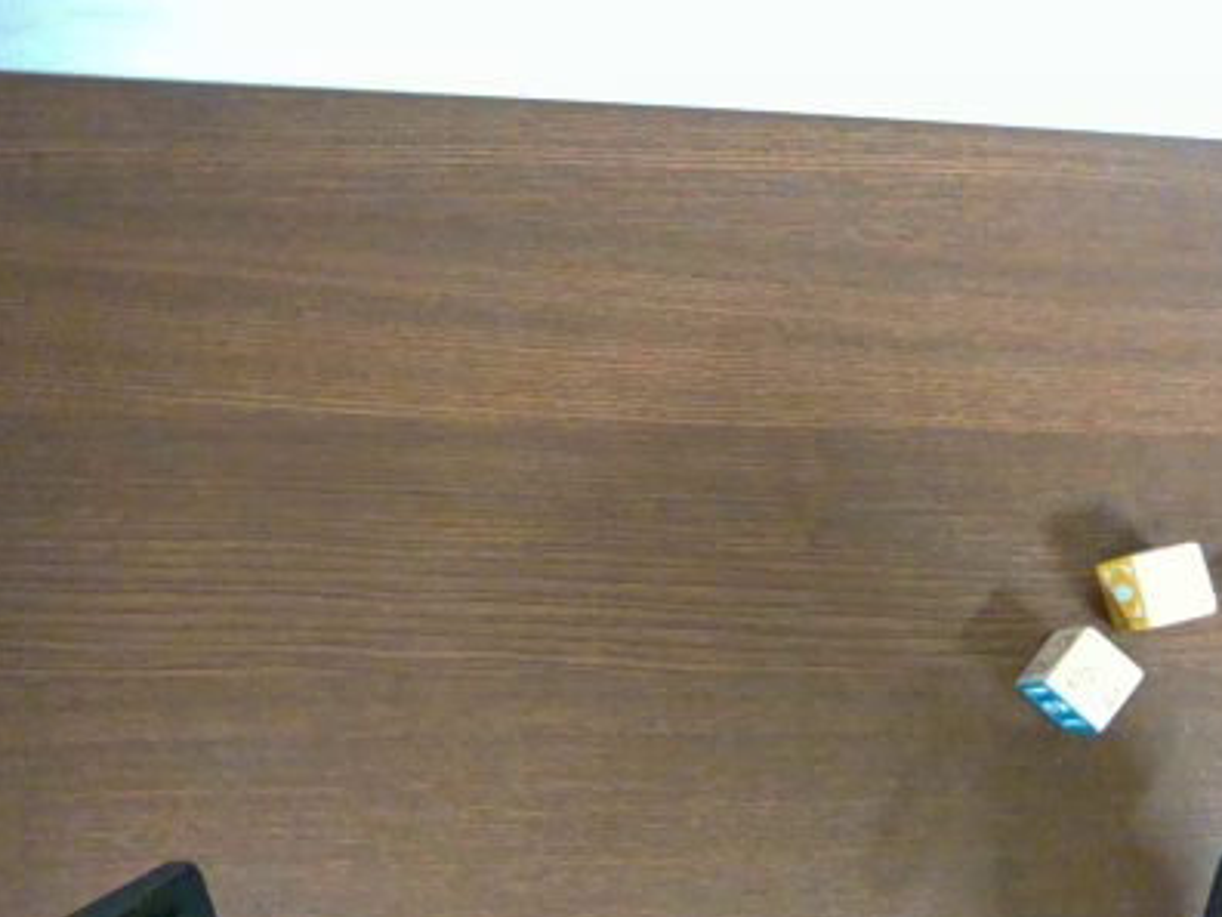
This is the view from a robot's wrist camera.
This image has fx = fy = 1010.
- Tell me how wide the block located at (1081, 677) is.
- Somewhere near 0.036 meters.
